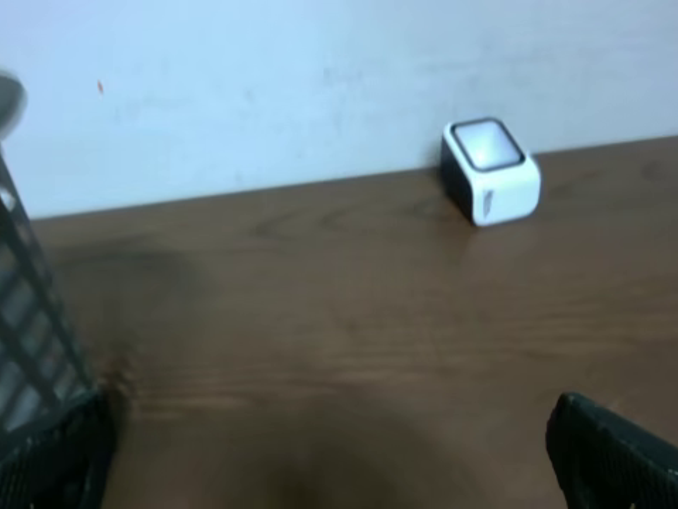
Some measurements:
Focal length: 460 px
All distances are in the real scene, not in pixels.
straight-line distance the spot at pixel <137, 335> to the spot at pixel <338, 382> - 8 in
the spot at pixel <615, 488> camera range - 3 in
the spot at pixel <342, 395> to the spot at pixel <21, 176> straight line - 21 in
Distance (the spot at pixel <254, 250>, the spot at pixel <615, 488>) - 20 in
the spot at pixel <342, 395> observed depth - 16 in
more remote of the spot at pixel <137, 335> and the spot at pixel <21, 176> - The spot at pixel <21, 176>
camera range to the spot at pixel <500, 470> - 13 in
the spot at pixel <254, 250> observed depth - 22 in
